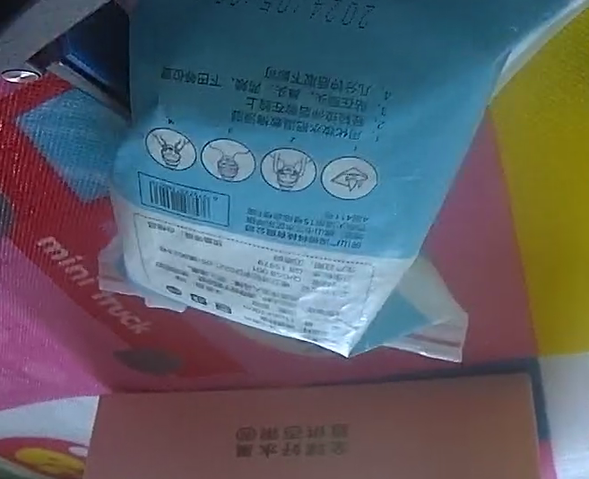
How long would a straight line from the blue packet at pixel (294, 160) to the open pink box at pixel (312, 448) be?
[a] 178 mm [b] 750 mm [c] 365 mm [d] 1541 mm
[a] 178 mm

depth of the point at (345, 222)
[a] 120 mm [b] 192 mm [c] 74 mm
[a] 120 mm

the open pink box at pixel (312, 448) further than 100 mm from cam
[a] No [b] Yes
[b] Yes

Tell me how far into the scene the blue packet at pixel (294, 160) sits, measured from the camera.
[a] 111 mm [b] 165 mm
[a] 111 mm

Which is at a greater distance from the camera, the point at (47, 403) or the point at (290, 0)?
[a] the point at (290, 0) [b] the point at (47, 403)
[b] the point at (47, 403)

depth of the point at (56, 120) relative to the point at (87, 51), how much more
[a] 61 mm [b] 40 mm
[a] 61 mm

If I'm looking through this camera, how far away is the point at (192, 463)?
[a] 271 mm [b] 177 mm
[a] 271 mm

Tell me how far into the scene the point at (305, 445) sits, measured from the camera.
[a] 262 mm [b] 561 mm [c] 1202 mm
[a] 262 mm

